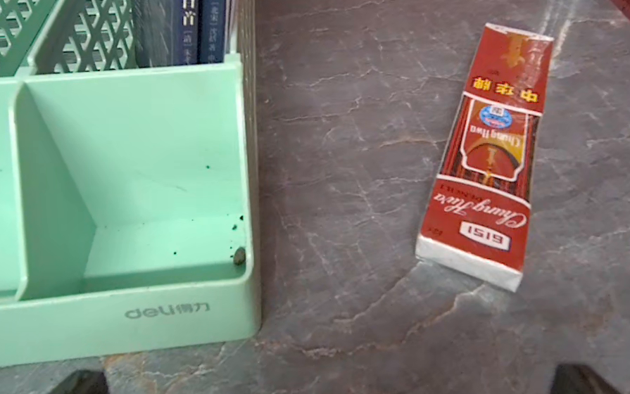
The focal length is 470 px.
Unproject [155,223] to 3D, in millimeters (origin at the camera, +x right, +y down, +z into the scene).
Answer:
(-78, 11, 240)

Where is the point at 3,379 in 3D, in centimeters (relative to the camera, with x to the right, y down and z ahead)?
(-12.5, 6.7, 20.5)

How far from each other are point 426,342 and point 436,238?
4.2 centimetres

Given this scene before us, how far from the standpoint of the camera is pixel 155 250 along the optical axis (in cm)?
23.4

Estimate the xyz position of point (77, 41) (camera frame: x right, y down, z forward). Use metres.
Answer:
(-0.116, -0.071, 0.226)

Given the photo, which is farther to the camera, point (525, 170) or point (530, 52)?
point (530, 52)

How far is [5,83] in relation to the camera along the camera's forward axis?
17.6cm

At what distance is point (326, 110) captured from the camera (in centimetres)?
30.0

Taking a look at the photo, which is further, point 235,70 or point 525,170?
point 525,170

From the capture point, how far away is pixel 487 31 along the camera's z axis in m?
0.328

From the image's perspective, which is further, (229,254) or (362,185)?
(362,185)

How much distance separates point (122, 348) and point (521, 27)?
1.113ft

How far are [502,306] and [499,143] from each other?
0.086 m

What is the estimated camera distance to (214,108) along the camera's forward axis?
19.4 cm

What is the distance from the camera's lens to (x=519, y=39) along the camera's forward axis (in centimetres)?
32.2

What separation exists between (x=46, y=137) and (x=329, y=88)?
0.175 metres

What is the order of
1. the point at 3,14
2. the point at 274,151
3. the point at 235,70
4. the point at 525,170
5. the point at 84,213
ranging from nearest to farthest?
the point at 235,70
the point at 84,213
the point at 525,170
the point at 274,151
the point at 3,14

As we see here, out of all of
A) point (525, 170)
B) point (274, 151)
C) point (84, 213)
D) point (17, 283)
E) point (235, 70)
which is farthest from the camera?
point (274, 151)

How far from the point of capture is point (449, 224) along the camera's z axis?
0.747ft

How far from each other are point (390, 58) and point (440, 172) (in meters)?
0.119

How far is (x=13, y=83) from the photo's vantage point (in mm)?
177

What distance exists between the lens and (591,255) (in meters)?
0.237

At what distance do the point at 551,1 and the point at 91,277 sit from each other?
15.33 inches
